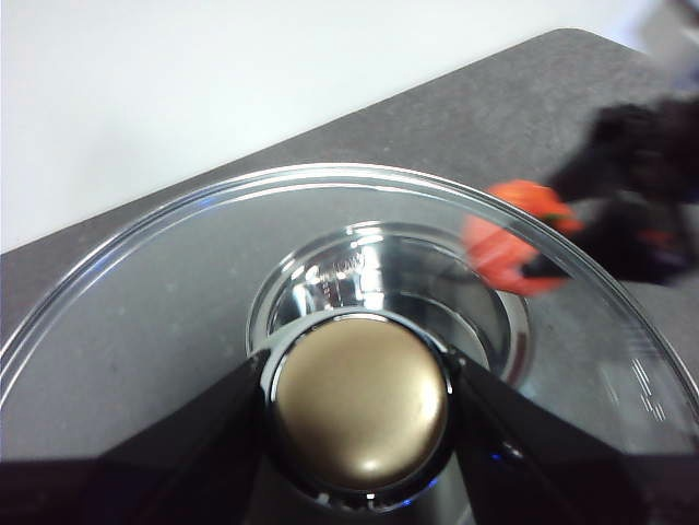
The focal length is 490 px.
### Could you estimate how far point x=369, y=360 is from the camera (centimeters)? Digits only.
10.6

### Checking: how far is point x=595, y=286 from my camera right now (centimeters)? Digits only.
18.7

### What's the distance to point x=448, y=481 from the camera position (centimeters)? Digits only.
12.6

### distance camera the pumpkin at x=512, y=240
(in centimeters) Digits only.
20.0

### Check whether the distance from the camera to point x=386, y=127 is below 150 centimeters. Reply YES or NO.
YES

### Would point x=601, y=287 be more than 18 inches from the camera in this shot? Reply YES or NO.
NO

